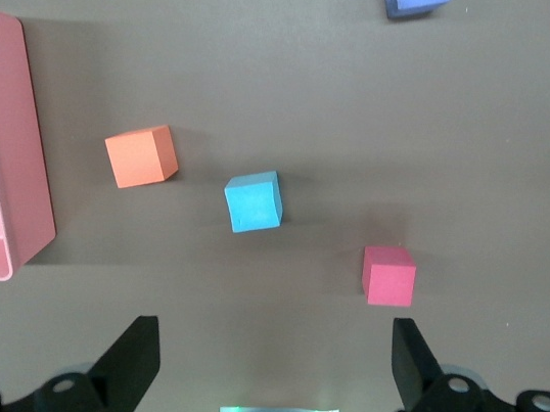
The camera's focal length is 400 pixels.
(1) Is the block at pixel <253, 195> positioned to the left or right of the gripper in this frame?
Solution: left
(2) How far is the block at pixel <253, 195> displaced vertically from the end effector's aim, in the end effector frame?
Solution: up 0.011m
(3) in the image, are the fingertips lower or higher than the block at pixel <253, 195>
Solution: lower
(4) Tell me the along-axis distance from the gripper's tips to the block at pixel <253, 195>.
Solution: approximately 0.322m
